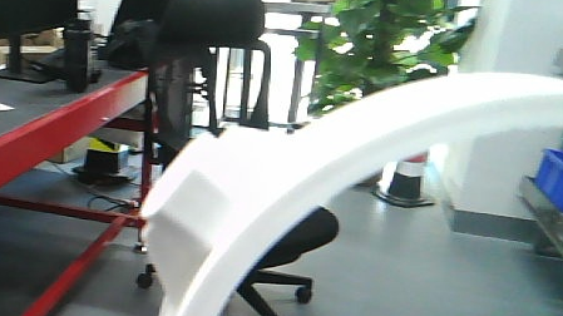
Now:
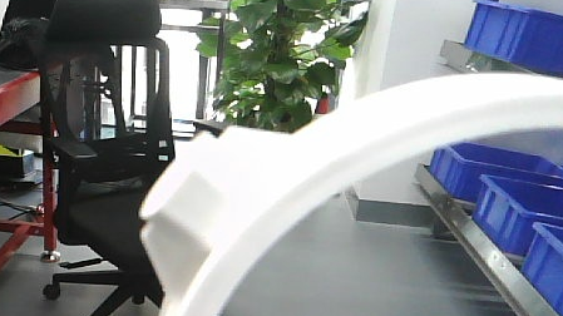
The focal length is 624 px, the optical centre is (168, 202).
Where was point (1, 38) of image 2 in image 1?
[112, 39]
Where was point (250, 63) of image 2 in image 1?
[348, 67]
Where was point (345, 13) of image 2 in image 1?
[451, 19]
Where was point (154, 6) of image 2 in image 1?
[260, 10]
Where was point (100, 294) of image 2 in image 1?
hidden
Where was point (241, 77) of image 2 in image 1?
[338, 81]
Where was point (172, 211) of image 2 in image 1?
moved
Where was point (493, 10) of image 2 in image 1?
out of view
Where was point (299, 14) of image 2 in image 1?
[402, 19]
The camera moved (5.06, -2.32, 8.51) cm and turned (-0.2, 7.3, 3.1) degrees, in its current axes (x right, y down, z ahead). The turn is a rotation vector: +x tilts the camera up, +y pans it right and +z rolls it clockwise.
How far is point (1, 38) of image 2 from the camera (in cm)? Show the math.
Match in image 1: (112, 39)
Lens distortion: small
Corrected for the turn = (112, 39) rotated by (0.2, -7.3, -3.1) degrees = (21, 39)
Disparity in x = 21 - 1 = 20 px
Pixels from centre = 21 - 168 = -147 px
Depth = (focal length * move right - pixels from centre * move ahead) / disparity = (624 * 5.06 - (-147) * 8.51) / 20 = (3157.44 - (-1250.97)) / 20 = 4408.41 / 20 = 220.4 cm
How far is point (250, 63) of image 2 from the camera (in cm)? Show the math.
Match in image 1: (348, 67)
Lens distortion: small
Corrected for the turn = (348, 67) rotated by (0.2, -7.3, -3.1) degrees = (257, 61)
Disparity in x = 257 - 250 = 7 px, too small to triangulate
Depth by eye ≈ 308.1 cm
